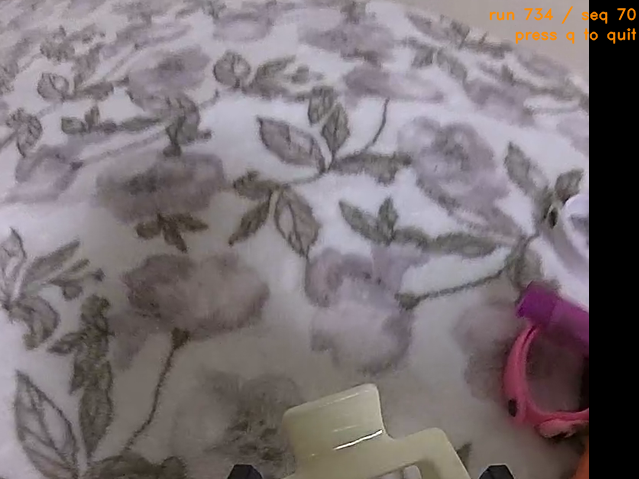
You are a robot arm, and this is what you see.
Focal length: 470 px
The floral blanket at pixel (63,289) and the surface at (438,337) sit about 17.7 cm from each other.
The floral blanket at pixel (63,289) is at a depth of 20.9 cm.
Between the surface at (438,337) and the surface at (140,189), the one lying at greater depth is the surface at (140,189).
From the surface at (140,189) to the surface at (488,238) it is 18.5 cm.
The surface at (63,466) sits 15.9 cm from the camera.
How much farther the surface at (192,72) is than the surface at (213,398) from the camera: 14.3 cm.
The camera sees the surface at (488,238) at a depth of 22.5 cm.
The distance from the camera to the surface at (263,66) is 32.0 cm.
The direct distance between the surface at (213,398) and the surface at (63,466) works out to 7.2 cm.
